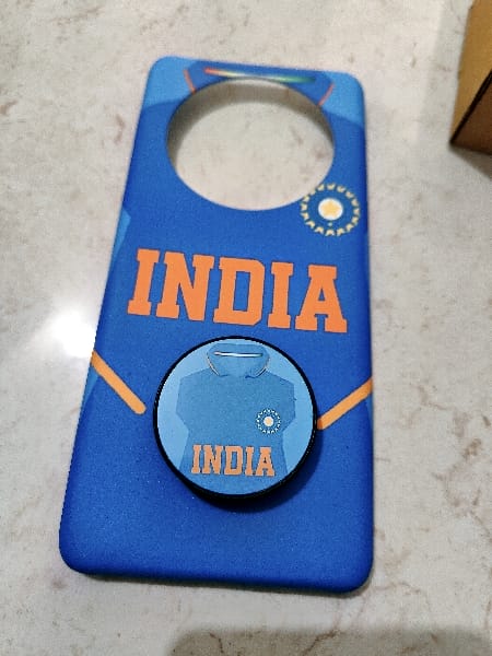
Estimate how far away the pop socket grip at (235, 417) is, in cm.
11.7
